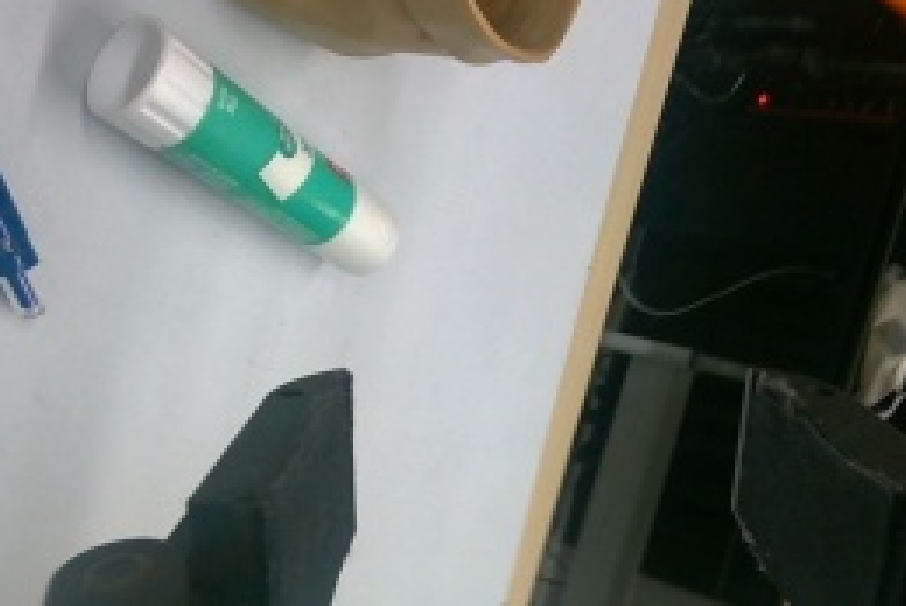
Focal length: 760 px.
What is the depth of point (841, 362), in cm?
113.4
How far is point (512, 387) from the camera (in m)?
0.39
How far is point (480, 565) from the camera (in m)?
0.41
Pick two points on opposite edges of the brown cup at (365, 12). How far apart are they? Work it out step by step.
Real size ~ 8.4 cm
Endpoints: (250, 12), (575, 12)
Size in pixels = 575 - 250 = 325 px
